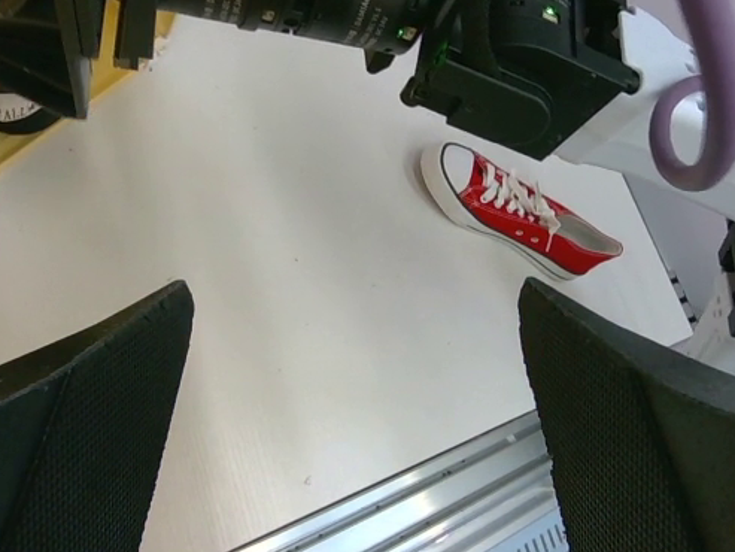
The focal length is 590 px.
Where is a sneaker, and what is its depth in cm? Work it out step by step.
Position in the image: (482, 196)
Edges: (420, 161), (602, 262)
Span in pixels = sqrt((602 - 420)^2 + (262 - 161)^2) = 208 px
Actual span: about 23.5 cm
Distance from the camera = focal length * actual span / span in pixels = 590 * 23.5 / 208 = 66.7 cm
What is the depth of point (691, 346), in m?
0.486
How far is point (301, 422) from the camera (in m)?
0.487
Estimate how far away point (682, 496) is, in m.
0.066
